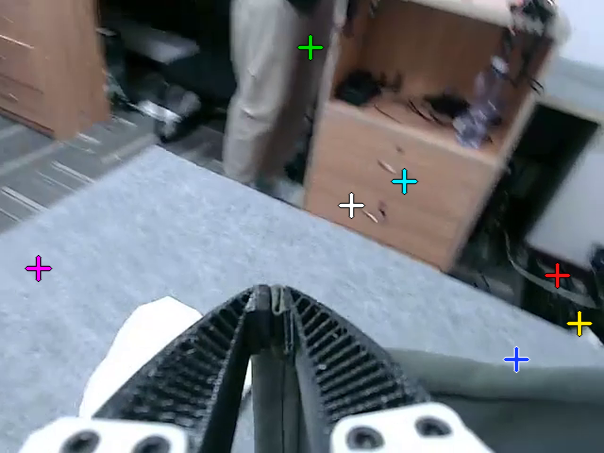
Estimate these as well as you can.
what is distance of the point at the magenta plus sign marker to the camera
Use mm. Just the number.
552
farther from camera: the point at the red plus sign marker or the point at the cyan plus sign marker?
point at the red plus sign marker
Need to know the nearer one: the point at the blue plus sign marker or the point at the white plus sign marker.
point at the blue plus sign marker
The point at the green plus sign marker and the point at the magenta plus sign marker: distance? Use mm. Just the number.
908
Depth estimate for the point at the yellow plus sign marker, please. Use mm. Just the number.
1321
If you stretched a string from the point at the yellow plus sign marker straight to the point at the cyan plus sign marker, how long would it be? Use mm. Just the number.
720
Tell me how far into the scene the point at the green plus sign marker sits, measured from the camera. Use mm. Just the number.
1181
